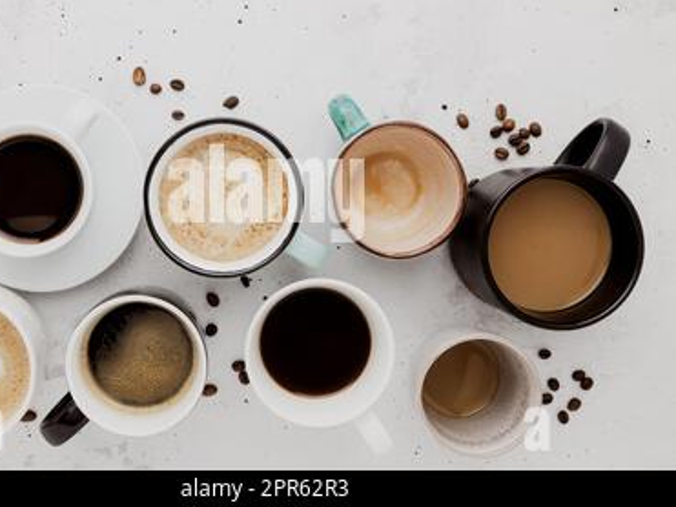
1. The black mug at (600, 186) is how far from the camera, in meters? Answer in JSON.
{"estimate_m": 0.783}
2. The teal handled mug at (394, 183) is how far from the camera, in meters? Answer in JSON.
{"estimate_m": 0.831}
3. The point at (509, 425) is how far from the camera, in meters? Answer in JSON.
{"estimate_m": 0.812}
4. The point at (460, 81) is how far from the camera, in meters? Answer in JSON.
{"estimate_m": 0.855}
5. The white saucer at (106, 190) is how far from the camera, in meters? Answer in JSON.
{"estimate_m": 0.805}
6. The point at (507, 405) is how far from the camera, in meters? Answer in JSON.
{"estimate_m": 0.821}
